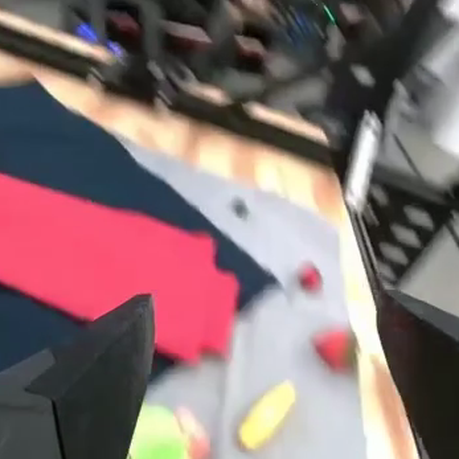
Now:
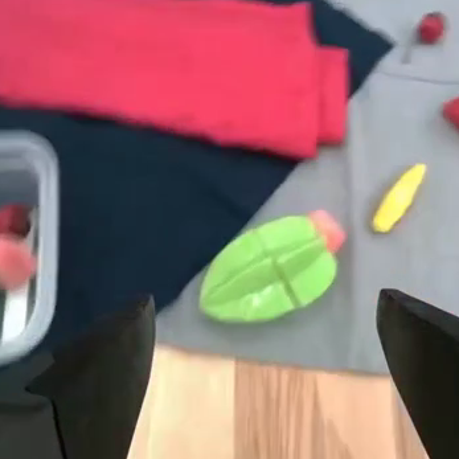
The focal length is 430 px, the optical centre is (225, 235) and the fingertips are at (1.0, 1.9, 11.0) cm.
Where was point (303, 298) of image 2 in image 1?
out of view
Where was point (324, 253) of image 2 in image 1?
out of view
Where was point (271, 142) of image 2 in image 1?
[157, 341]
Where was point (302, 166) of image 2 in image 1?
[183, 371]
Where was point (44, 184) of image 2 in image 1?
out of view
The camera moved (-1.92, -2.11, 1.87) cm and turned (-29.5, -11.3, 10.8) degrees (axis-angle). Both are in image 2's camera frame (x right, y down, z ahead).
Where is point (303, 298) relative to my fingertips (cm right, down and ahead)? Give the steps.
In image 1: out of view, so can't triangulate
Depth ~ 24.4 cm
Right of the camera = (x - centre x) * depth / focal length = (303 - 225) * 24.4 / 430 = 4.4 cm
Down from the camera = (y - centre y) * depth / focal length = (298 - 235) * 24.4 / 430 = 3.6 cm
Offset = (right, down, depth) - fingertips = (4.4, 3.6, 24.4) - (1.0, 1.9, 11.0) = (3.4, 1.7, 13.4) cm
Between the fingers? no
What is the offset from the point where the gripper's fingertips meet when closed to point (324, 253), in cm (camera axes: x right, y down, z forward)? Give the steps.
In image 1: out of view, so can't triangulate
Depth ~ 24.6 cm
Right of the camera = (x - centre x) * depth / focal length = (324 - 225) * 24.6 / 430 = 5.7 cm
Down from the camera = (y - centre y) * depth / focal length = (253 - 235) * 24.6 / 430 = 1.0 cm
Offset = (right, down, depth) - fingertips = (5.7, 1.0, 24.6) - (1.0, 1.9, 11.0) = (4.7, -0.9, 13.6) cm
Between the fingers? no
